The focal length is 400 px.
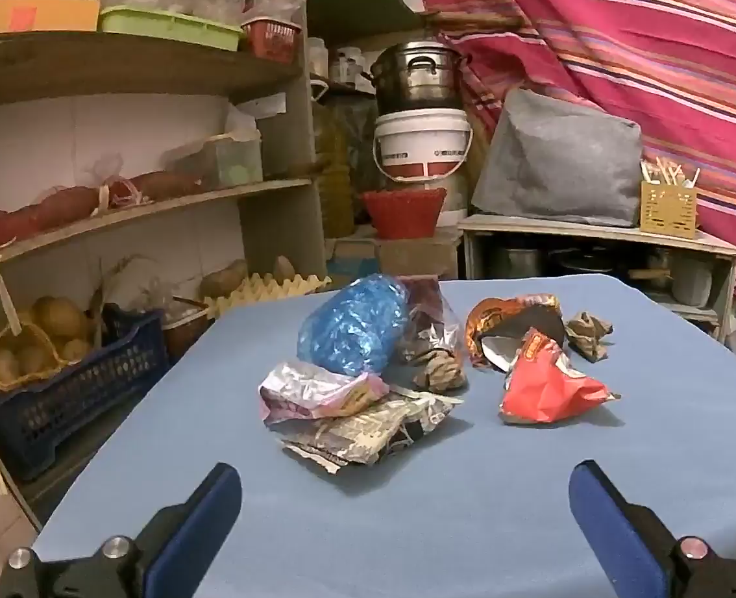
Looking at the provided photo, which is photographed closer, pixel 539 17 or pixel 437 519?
pixel 437 519

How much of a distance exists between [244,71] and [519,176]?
0.781 m

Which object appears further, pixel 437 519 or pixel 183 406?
pixel 183 406

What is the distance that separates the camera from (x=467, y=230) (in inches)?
38.94

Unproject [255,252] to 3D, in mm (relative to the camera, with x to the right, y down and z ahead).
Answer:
(-325, -137, 1120)

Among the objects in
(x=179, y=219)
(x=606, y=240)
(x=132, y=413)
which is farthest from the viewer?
(x=606, y=240)

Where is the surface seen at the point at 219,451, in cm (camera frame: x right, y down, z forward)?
(-12.9, 12.6, 30.6)

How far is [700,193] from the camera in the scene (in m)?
0.923

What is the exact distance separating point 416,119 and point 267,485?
3.576 feet

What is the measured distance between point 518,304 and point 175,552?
40.5 centimetres

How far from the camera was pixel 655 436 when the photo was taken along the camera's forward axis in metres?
0.244

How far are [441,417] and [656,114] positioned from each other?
49.81 inches

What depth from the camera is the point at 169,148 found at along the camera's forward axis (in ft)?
2.708

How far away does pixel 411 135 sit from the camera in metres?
1.122

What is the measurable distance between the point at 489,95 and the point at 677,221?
76.9 centimetres

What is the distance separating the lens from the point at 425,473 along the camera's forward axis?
0.849 ft

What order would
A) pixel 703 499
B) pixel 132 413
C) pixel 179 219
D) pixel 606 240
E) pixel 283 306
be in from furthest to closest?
pixel 606 240 → pixel 179 219 → pixel 283 306 → pixel 132 413 → pixel 703 499

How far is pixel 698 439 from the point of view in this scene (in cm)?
22.5

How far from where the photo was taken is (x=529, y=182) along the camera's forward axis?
102.7cm

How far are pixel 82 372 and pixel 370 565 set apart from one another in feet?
1.614

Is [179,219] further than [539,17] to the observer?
No

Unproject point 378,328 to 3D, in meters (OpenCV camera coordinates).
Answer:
(0.009, 0.025, 0.336)

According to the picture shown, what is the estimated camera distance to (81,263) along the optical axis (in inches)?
25.30
